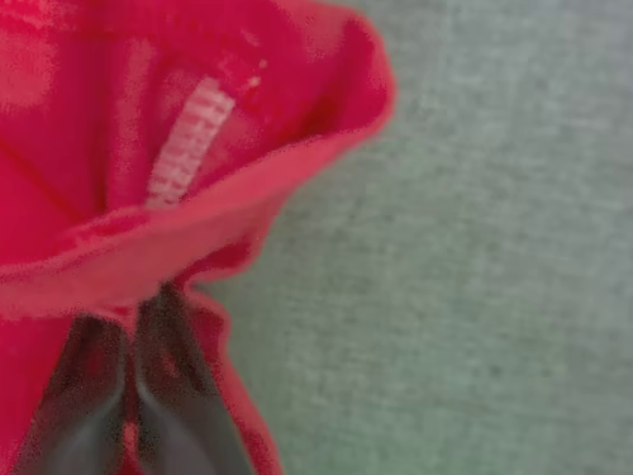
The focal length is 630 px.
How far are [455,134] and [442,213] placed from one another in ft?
0.034

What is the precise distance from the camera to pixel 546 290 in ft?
0.313

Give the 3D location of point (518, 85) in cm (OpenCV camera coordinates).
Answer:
(2.4, -1.9, 8.8)

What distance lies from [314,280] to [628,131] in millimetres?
44

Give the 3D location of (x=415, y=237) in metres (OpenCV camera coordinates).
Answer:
(0.013, 0.000, 0.092)

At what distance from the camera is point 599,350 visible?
99 mm

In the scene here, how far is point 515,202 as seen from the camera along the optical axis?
0.092 metres

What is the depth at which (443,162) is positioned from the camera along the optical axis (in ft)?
0.295

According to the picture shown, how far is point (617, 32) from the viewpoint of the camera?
90mm

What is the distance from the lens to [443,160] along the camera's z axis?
90mm

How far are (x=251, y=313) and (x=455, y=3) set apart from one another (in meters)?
0.048

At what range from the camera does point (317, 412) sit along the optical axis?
9.3 cm

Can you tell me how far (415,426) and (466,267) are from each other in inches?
0.94

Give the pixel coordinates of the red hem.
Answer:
[208,215]

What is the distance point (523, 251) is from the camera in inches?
3.67
